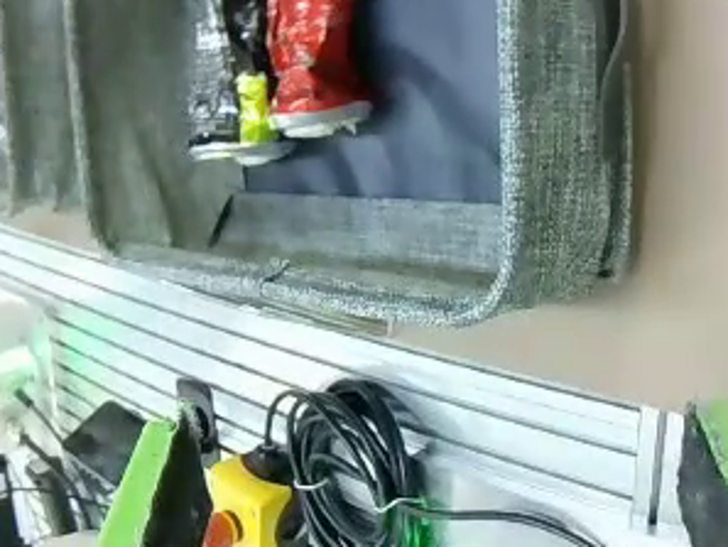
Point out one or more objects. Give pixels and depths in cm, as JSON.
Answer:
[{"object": "basket", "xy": [560, 11], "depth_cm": 27.4}]

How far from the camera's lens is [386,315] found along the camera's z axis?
324mm

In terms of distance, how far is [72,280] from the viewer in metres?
0.99

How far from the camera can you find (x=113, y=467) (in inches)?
30.25

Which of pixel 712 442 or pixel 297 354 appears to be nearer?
pixel 712 442

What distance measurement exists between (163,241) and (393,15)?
186 millimetres

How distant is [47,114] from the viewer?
1.736 feet

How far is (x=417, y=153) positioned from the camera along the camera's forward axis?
398 millimetres

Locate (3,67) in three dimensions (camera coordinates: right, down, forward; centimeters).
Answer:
(-22.2, -12.2, 50.3)

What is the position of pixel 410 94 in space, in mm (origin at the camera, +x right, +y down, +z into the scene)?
(21, -80, 394)

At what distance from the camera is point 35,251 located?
41.67 inches

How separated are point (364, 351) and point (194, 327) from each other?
0.22 metres

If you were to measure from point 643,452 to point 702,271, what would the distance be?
0.23m

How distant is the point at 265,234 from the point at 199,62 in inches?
4.15

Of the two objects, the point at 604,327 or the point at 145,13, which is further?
the point at 145,13

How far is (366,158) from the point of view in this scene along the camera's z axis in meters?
0.42

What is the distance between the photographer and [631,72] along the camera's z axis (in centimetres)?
31.7
